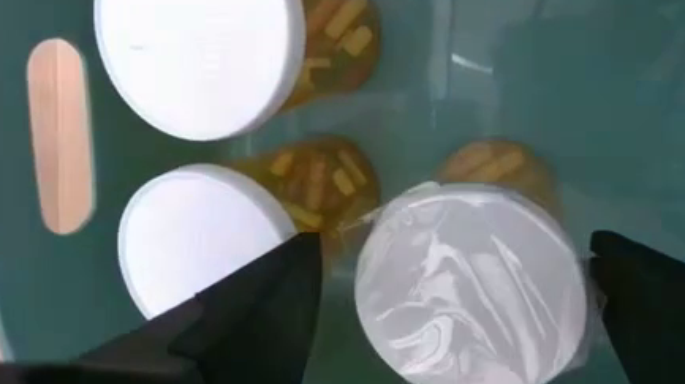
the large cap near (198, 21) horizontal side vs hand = left
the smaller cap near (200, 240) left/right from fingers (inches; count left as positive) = +2.1
